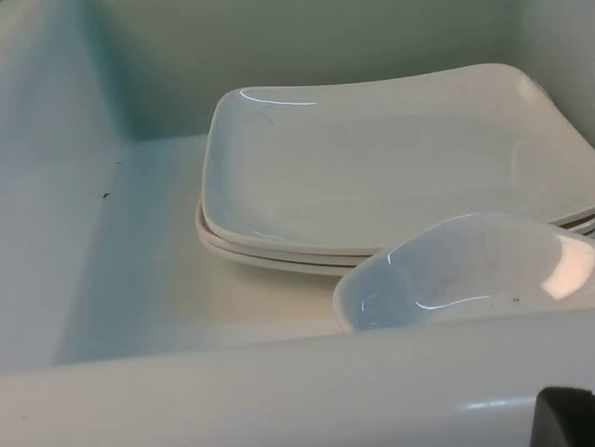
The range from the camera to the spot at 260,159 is 0.481 m.
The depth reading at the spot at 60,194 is 0.450 m.
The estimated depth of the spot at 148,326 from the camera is 0.395 m.
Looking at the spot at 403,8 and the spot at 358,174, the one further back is the spot at 403,8.
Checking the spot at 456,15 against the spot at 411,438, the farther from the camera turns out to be the spot at 456,15.
